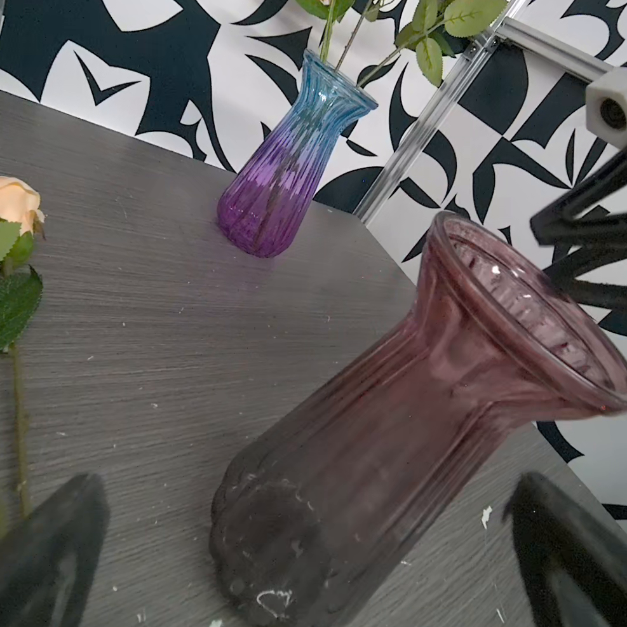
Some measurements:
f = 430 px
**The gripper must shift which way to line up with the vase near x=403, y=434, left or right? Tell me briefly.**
Easy: right.

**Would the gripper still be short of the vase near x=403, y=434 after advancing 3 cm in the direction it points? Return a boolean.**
true

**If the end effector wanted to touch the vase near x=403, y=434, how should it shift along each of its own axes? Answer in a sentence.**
It's 4.5 cm to the right, 5.7 cm down and 6.9 cm forward in the gripper's frame.

